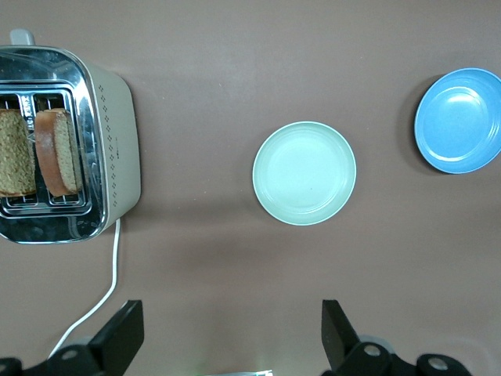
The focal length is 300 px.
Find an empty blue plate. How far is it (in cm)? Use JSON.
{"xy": [459, 120], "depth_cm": 59.1}
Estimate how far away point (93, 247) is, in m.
0.590
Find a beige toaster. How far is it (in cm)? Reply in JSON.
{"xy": [113, 141], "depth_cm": 43.3}
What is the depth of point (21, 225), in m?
0.393
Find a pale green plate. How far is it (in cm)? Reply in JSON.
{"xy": [304, 173], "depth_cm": 59.1}
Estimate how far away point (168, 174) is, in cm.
57.6
